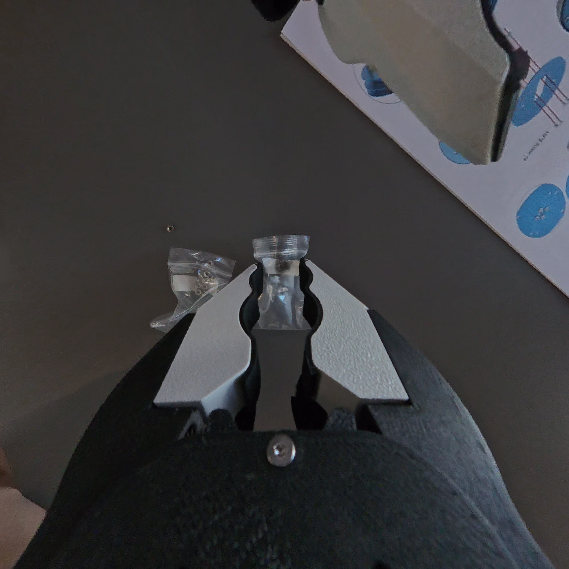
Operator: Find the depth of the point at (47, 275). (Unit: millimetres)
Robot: 149 mm
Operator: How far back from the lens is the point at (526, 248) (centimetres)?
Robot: 17.1 cm
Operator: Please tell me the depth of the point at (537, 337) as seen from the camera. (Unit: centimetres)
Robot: 18.9 cm
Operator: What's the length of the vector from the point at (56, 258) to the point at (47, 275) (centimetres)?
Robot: 1.2 cm
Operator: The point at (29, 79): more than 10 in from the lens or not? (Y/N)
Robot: N
